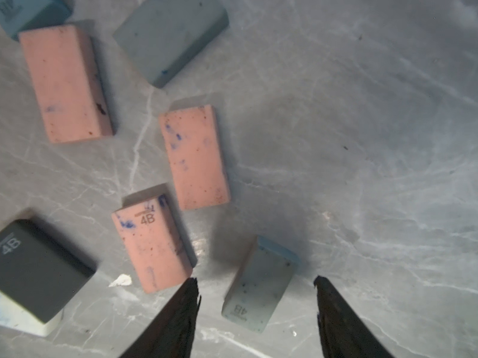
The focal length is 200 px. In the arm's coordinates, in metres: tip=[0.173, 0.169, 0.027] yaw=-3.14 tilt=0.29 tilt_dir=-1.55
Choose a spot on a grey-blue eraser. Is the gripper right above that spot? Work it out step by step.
Grey-blue eraser: at (259, 286)
Spot straight below the gripper: (258, 275)
Offset right in the image ≈ 0.001 m
Offset up in the image ≈ -0.006 m
Image right, in the arm's axes = (cos(yaw), sin(yaw)) = (cos(-3.14), sin(-3.14)) = (-1.000, -0.002)
Image up, in the arm's axes = (-sin(yaw), cos(yaw)) = (0.002, -1.000)
Move = offset right * image right + offset up * image up = 0.001 * (-1.000, -0.002) + (-0.006) * (0.002, -1.000) = (-0.001, 0.006) m
New position = tip + move = (0.173, 0.169) + (-0.001, 0.006) = (0.172, 0.175) m
Length of the move = sqrt((-0.001)^2 + 0.006^2) = 0.006 m
Lined up (within 0.02 m)? 0.006 < 0.02, so yes
